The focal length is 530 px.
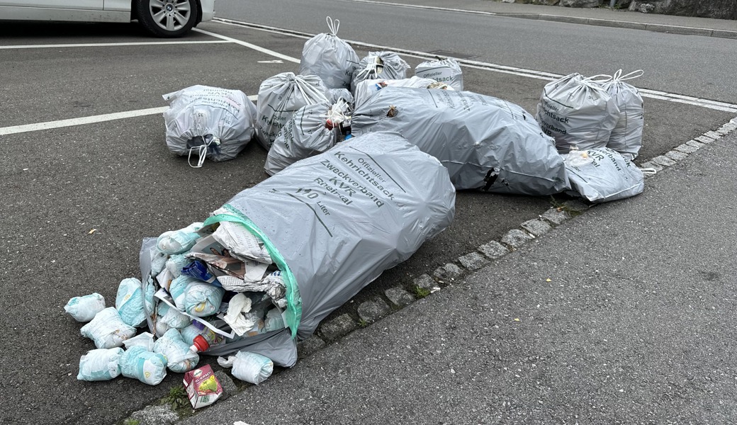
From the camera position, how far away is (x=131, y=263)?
2740 mm

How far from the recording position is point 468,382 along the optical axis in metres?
2.14

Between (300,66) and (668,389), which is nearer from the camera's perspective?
(668,389)

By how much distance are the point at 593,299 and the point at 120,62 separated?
5.99m

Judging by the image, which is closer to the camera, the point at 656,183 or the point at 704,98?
the point at 656,183

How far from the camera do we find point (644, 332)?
2.45 meters

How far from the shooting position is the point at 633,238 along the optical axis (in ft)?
10.6

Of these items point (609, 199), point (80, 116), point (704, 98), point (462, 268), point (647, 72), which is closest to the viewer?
point (462, 268)

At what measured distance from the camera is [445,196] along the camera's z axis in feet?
9.11

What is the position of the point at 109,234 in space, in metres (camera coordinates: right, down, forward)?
(-1.45, 0.13, 2.96)

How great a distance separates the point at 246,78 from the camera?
6102mm

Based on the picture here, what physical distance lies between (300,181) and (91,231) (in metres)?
1.36

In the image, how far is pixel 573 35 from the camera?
10.4 metres

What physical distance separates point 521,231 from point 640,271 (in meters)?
0.70

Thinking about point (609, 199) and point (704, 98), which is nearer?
point (609, 199)

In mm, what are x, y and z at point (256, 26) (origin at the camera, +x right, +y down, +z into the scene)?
(-2147, -3578, 10148)

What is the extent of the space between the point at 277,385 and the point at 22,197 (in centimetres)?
225

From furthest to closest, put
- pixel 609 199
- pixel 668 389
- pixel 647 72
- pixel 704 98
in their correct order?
pixel 647 72 → pixel 704 98 → pixel 609 199 → pixel 668 389

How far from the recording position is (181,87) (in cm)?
558

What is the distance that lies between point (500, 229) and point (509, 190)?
47cm

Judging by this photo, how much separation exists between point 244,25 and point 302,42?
2.10 metres

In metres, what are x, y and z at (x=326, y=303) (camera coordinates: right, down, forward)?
(-0.18, 0.39, 2.28)

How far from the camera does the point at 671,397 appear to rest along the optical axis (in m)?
2.11
